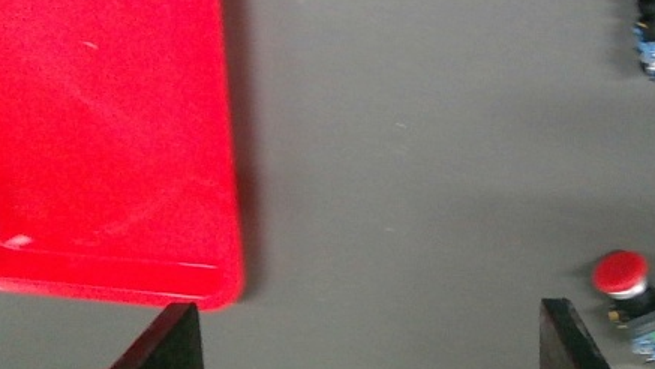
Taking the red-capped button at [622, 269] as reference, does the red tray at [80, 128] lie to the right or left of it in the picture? Left.
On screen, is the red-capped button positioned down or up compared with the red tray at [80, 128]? Down.
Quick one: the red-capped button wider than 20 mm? Yep.
